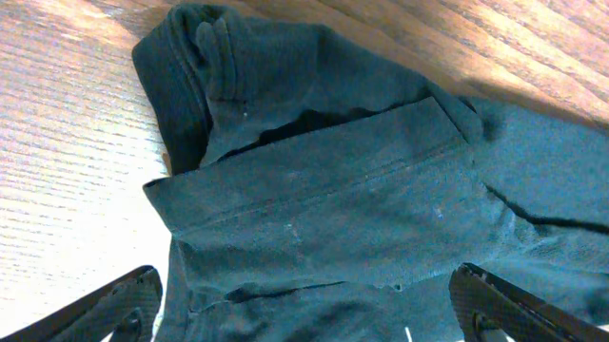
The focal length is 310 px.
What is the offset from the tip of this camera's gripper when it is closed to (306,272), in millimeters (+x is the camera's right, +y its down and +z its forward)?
(1, 11, 43)

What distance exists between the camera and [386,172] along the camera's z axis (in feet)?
0.43

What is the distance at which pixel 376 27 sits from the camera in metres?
0.14

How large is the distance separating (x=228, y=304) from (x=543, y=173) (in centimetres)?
18.1

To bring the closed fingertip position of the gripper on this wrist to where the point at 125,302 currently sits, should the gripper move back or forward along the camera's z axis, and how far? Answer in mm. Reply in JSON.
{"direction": "back", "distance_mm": 18}

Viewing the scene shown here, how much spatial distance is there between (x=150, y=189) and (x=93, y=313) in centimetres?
5.7

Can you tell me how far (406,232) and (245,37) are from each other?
0.11 m

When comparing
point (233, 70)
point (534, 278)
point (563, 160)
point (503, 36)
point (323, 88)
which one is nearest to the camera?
point (233, 70)

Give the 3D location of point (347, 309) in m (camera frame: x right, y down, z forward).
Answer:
(0.022, 0.076, 0.169)

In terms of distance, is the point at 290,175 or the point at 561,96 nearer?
the point at 290,175

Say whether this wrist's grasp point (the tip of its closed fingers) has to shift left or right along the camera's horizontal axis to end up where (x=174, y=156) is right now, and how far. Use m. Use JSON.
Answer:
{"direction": "left", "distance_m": 0.052}

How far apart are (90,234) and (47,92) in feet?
0.21

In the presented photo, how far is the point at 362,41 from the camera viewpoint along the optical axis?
0.445ft

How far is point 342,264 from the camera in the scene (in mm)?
140

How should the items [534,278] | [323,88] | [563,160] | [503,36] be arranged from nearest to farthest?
[323,88], [503,36], [563,160], [534,278]

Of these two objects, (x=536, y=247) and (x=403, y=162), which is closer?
(x=403, y=162)

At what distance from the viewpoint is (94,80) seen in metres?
0.12

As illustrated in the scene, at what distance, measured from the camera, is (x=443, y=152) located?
0.439 feet

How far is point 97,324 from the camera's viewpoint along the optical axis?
0.07m

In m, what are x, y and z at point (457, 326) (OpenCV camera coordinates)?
(0.095, 0.098, 0.193)

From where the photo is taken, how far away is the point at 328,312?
0.550 feet

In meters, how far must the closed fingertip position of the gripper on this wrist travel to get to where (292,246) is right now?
0.04

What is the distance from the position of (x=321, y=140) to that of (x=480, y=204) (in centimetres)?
8.8

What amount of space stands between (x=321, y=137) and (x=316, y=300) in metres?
0.09

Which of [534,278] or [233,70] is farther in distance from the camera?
[534,278]

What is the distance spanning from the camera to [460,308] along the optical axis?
0.09m

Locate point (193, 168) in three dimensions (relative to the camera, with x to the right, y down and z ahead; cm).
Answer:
(-4.5, -0.1, 12.2)
